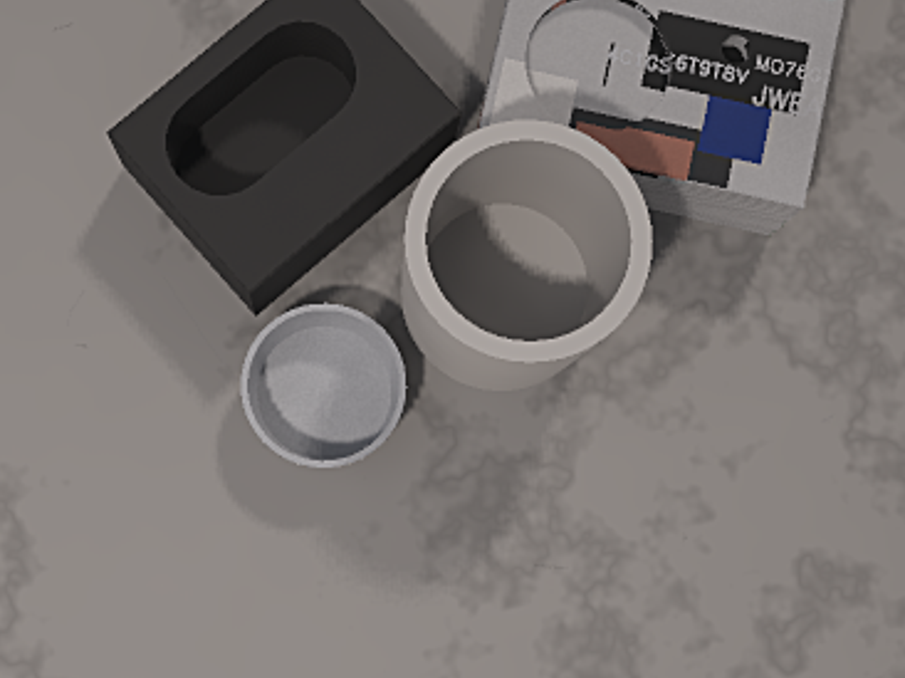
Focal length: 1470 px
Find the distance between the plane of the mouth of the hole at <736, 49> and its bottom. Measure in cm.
Approx. 0.6 cm
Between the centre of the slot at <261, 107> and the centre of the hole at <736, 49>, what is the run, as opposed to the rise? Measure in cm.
Approx. 10.4 cm
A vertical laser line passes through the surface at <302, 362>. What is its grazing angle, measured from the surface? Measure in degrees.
Approx. 90 degrees
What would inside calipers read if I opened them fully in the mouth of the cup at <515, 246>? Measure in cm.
Approx. 4.0 cm
